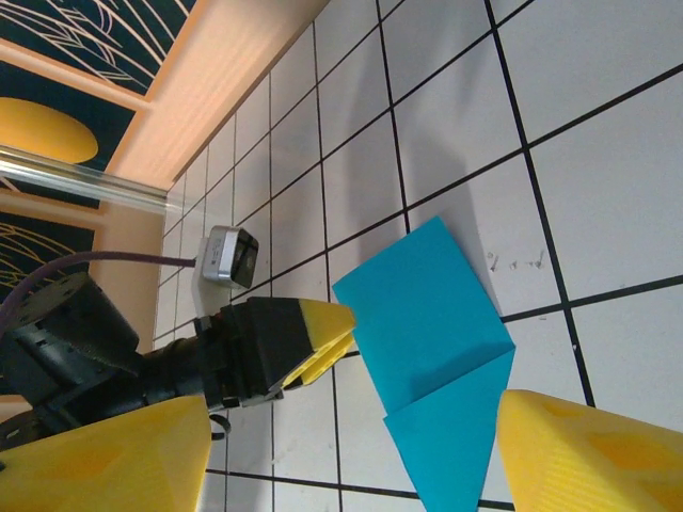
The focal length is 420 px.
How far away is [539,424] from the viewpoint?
0.241 feet

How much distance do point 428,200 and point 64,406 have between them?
0.917ft

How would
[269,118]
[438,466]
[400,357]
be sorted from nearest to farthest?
[438,466]
[400,357]
[269,118]

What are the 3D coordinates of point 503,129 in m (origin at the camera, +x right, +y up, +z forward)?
(0.106, 0.085, 0.274)

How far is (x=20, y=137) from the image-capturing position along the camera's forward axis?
0.72m

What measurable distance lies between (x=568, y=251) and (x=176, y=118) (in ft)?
2.13

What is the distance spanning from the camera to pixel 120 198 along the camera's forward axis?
0.85 m

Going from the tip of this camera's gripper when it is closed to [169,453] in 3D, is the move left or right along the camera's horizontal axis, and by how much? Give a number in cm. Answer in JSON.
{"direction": "left", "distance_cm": 3.3}

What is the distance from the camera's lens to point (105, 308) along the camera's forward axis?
270 mm

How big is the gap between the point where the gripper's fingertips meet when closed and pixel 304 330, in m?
0.17

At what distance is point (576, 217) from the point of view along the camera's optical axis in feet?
0.75

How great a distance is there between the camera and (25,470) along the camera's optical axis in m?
0.06

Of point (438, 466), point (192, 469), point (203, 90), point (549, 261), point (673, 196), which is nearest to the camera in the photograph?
point (192, 469)

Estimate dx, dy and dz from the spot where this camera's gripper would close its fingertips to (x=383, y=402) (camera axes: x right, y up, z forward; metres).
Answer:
(0.027, -0.063, 0.195)

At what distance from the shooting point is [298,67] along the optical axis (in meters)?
0.51

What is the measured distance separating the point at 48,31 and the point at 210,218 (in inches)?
12.12

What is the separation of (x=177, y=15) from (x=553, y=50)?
0.46 metres

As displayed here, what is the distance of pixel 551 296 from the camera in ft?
0.76

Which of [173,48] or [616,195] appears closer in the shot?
[616,195]

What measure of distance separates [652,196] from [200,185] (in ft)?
2.12

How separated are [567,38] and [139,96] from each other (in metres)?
0.61

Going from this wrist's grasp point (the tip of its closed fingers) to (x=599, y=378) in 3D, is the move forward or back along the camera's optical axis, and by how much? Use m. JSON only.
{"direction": "forward", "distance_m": 0.113}

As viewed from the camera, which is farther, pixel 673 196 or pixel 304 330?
pixel 304 330

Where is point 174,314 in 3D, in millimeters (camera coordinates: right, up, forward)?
(-275, -89, 694)

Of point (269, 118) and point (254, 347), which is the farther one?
point (269, 118)

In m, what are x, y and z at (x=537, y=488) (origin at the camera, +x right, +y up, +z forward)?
(0.035, -0.041, 0.075)

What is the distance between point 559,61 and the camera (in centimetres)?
25.2
